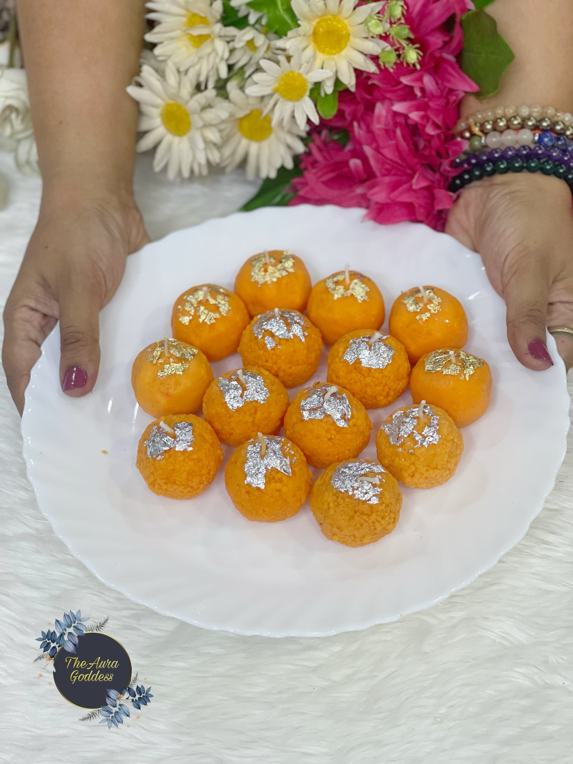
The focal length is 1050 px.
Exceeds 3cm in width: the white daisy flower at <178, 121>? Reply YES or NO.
YES

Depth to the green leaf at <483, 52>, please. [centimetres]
56cm

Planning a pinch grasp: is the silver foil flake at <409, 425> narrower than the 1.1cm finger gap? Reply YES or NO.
NO

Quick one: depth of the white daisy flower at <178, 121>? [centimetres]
59cm

